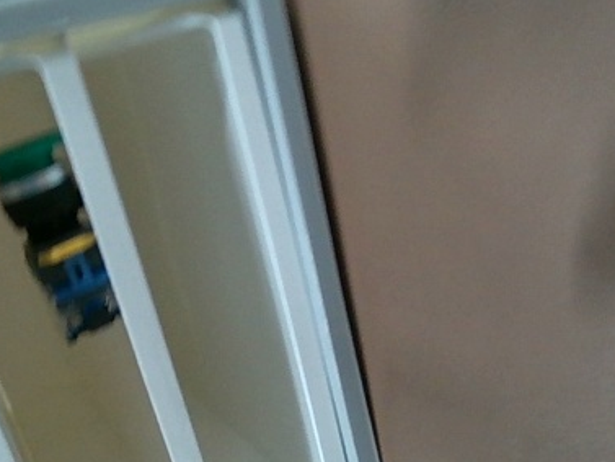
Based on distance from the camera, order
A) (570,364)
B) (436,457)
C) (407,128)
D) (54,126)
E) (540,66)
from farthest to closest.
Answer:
(436,457), (54,126), (407,128), (570,364), (540,66)

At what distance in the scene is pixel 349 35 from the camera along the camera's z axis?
0.225 meters

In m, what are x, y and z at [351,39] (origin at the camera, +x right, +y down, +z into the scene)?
(0.015, -0.066, 0.225)

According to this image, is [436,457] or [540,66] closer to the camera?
[540,66]

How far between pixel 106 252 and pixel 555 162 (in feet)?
0.489

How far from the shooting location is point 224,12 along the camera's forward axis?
23.7 cm

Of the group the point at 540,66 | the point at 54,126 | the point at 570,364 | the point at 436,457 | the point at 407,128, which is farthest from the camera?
the point at 436,457

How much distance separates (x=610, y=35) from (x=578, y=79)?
0.041 feet

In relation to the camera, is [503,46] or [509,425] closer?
[503,46]

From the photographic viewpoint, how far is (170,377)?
0.794 feet

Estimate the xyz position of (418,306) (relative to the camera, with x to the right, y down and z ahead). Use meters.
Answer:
(0.041, 0.028, 0.240)

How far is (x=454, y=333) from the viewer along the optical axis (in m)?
0.228

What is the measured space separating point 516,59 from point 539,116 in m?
0.016

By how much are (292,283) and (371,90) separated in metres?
0.087

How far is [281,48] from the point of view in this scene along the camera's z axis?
0.247m

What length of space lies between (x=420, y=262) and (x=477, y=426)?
0.064 m

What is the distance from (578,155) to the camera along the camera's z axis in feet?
0.547

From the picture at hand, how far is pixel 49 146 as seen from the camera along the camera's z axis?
8.96 inches

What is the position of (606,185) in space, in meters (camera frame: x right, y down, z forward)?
(0.073, -0.011, 0.163)

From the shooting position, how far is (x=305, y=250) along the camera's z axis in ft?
0.867

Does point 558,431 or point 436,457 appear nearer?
point 558,431

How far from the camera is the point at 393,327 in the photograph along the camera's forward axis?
10.16 inches

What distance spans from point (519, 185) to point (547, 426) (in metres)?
0.079
